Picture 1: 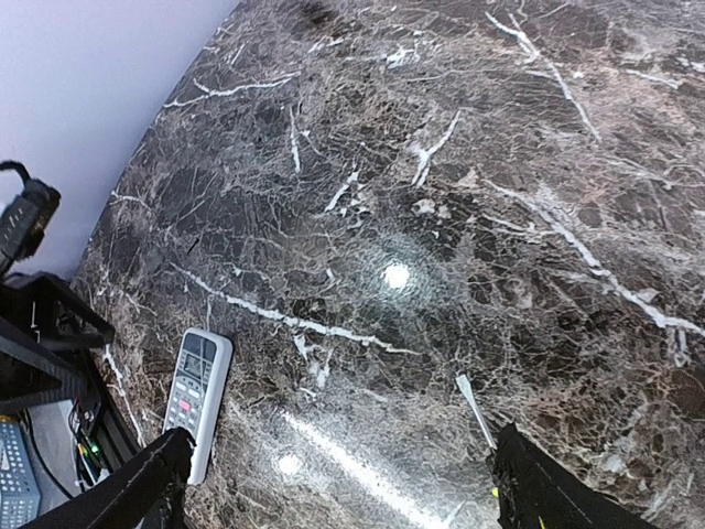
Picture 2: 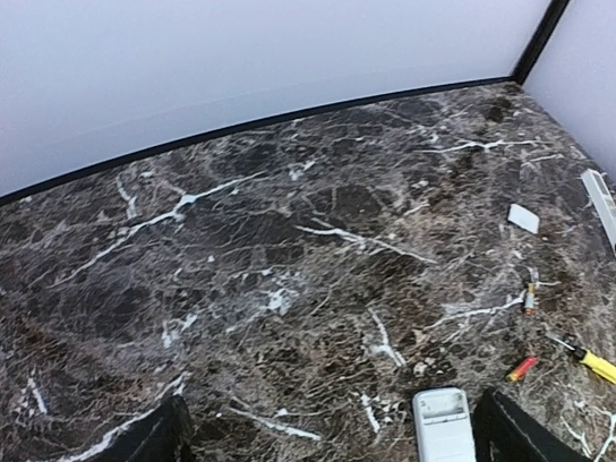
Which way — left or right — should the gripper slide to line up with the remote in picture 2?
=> right
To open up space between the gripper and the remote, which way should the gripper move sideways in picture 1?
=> right
